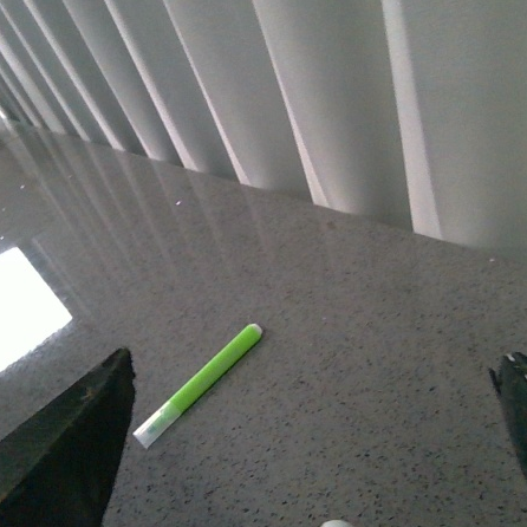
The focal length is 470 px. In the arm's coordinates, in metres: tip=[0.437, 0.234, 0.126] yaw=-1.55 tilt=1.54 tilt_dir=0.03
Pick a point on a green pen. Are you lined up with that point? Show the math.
Green pen: pixel (160, 421)
Where the gripper would land if lowered straight down: below the picture
Offset right in the picture ≈ -0.158 m
Offset up in the picture ≈ 0.169 m
Picture right, in the arm's axes = (cos(yaw), sin(yaw)) = (cos(-1.55), sin(-1.55)) = (0.021, -1.000)
Picture up, in the arm's axes = (-sin(yaw), cos(yaw)) = (1.000, 0.021)
Move = offset right · picture right + offset up · picture up = -0.158 · (0.021, -1.000) + 0.169 · (1.000, 0.021) = (0.166, 0.162) m
Target = tip + move = (0.437, 0.234) + (0.166, 0.162) = (0.603, 0.396) m
Distance to move = √(0.166² + 0.162²) = 0.232 m
Lined up (within 0.02 m)? 0.232 ≥ 0.02, so no
